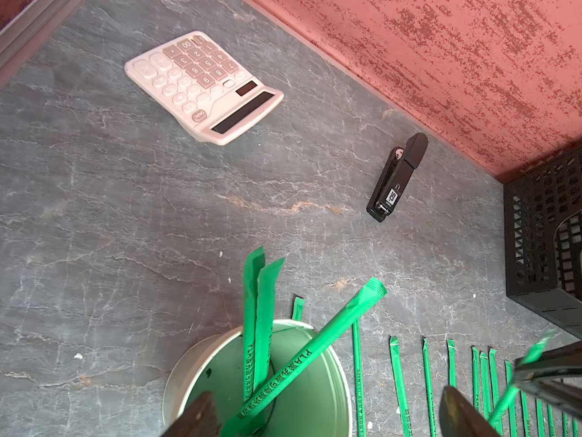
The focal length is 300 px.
I want to know the distance between the gripper fingertips and the stapler. In mm, please. Just the number. 389
